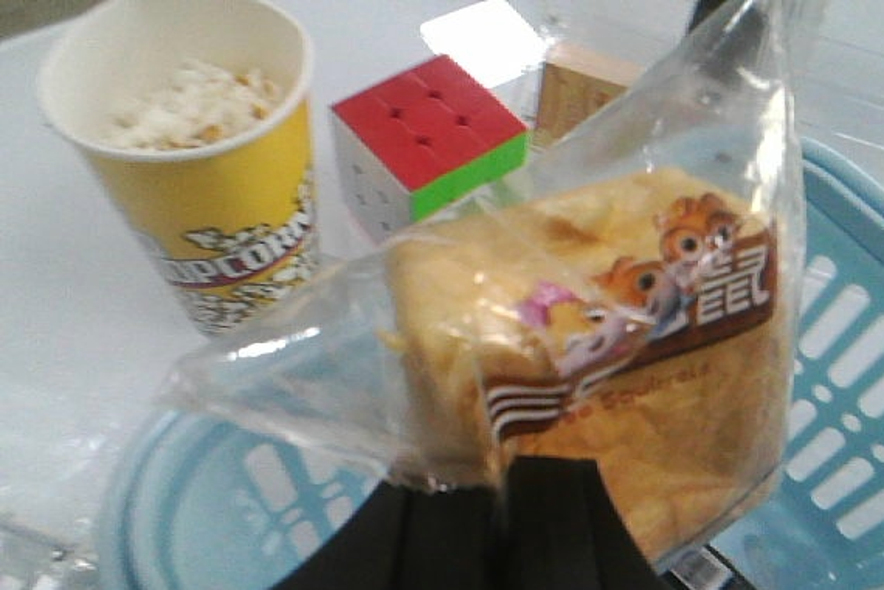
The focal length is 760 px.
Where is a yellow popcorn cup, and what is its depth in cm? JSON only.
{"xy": [194, 156], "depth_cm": 32.8}
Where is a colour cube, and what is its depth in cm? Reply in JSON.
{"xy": [427, 140], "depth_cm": 45.7}
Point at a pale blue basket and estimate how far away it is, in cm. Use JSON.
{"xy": [883, 388], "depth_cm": 34.3}
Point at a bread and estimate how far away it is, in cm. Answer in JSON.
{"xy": [621, 357], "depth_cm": 11.8}
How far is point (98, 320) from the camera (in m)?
0.482
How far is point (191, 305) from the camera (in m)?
0.452
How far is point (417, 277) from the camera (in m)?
0.111
